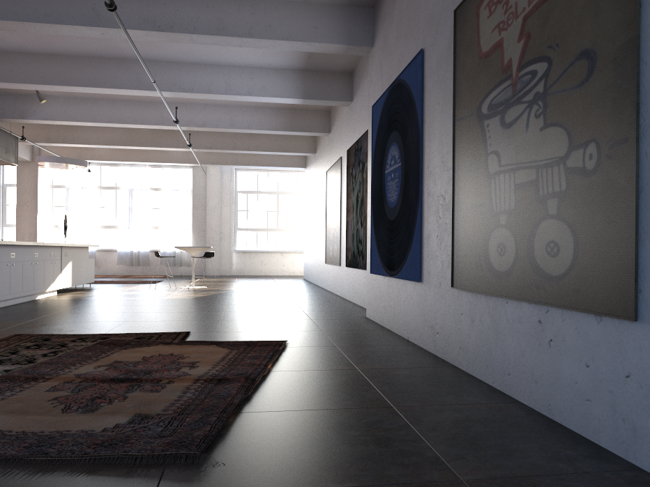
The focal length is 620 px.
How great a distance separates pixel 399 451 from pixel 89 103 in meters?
12.2

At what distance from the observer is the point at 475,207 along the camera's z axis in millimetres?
4180

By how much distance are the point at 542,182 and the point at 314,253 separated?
1354 cm

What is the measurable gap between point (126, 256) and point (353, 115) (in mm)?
12887

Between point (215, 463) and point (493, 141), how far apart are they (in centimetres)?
256

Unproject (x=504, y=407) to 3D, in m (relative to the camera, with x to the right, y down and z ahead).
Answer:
(0.98, 0.90, 3.32)

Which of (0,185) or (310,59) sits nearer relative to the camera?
(310,59)

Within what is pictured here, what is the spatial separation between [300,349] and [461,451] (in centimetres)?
288

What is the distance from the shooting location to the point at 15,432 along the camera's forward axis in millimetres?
2835

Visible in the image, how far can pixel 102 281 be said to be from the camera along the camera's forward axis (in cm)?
1655

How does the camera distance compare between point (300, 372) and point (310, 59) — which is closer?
point (300, 372)

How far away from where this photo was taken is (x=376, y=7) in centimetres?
767

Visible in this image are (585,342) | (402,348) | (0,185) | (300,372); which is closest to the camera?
(585,342)

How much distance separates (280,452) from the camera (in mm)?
2605

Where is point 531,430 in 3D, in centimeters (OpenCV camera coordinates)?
(98, 90, 289)

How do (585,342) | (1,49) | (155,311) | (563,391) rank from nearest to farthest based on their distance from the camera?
(585,342) < (563,391) < (155,311) < (1,49)

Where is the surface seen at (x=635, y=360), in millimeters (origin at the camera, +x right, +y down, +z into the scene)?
(1253, 474, 2422)

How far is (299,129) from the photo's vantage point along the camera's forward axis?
1358cm

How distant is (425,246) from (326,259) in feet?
28.1

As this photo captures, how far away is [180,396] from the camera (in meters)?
3.53

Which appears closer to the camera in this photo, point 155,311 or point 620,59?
point 620,59

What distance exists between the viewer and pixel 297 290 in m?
13.4

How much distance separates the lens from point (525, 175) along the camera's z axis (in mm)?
3415
